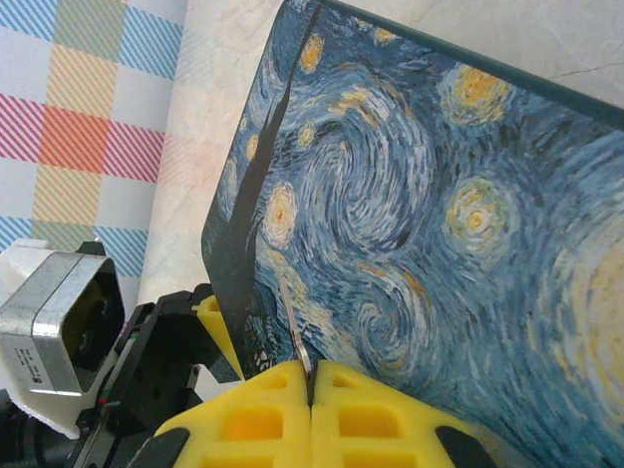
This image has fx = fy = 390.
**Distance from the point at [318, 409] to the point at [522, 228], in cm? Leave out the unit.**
4.8

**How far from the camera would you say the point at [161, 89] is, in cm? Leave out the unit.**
64.6

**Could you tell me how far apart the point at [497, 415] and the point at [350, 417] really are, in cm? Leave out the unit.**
2.6

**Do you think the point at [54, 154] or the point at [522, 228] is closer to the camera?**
point at [522, 228]

